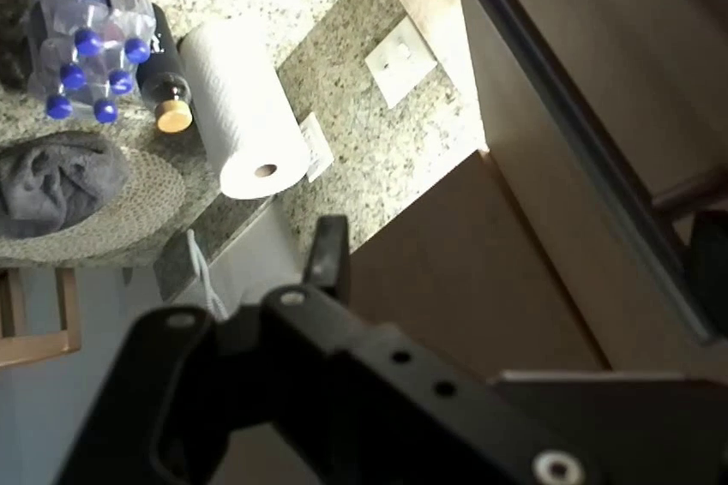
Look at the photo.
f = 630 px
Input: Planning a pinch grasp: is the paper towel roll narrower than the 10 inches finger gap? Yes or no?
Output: yes
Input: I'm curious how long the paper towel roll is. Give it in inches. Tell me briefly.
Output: Around 13.0 inches, longest side.
